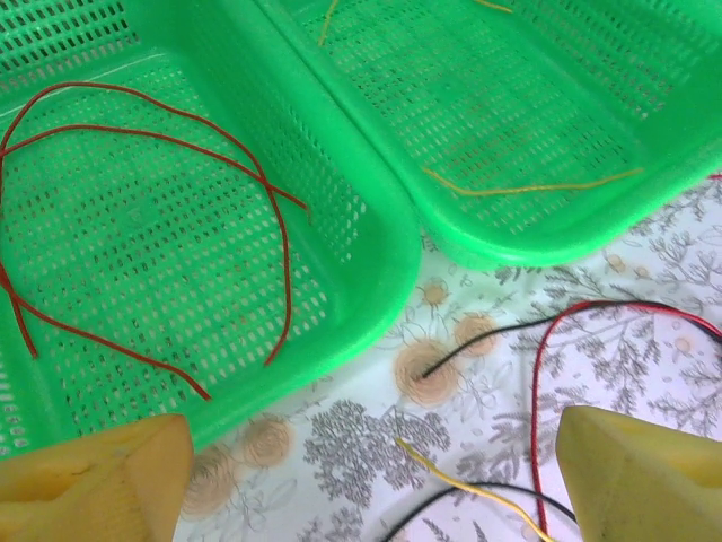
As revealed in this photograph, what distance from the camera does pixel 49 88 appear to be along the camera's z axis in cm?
34.9

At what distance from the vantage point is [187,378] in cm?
24.5

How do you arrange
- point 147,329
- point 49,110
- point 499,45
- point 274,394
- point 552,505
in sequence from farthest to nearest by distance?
point 499,45
point 49,110
point 147,329
point 552,505
point 274,394

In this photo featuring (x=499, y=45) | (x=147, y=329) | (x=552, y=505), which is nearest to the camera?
(x=552, y=505)

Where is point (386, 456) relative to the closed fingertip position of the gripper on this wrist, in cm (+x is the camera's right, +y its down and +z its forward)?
(1.1, 7.5, 16.5)

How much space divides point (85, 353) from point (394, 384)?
197mm

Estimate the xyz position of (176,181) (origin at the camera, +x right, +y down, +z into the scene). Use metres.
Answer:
(-0.143, -0.068, 0.331)

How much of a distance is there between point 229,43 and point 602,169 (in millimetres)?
292

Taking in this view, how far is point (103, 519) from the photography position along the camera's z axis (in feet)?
0.218

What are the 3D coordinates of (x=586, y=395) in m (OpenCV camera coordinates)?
(0.139, 0.078, 0.275)

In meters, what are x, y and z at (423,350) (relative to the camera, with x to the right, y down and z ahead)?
(0.038, 0.051, 0.285)

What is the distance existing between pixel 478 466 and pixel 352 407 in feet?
0.269

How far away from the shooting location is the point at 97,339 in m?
0.274

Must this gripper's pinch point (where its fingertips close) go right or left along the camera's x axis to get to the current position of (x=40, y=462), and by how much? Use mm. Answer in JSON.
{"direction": "left", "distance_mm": 56}

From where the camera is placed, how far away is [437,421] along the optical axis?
0.267 metres

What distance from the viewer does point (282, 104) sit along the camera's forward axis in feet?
0.872

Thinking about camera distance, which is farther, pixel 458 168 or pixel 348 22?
pixel 348 22

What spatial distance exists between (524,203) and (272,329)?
0.204 metres

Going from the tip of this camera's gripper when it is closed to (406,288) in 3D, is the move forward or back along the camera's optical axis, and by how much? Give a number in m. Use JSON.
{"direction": "forward", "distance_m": 0.106}

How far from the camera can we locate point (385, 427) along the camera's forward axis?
0.870ft

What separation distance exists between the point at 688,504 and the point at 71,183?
0.389 metres

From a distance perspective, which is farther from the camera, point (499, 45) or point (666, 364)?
point (499, 45)

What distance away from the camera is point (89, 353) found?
0.276m

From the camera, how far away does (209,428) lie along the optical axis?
170mm

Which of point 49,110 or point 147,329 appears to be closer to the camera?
point 147,329

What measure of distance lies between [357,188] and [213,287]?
0.426 ft

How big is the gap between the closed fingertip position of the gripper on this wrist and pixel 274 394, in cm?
9.3
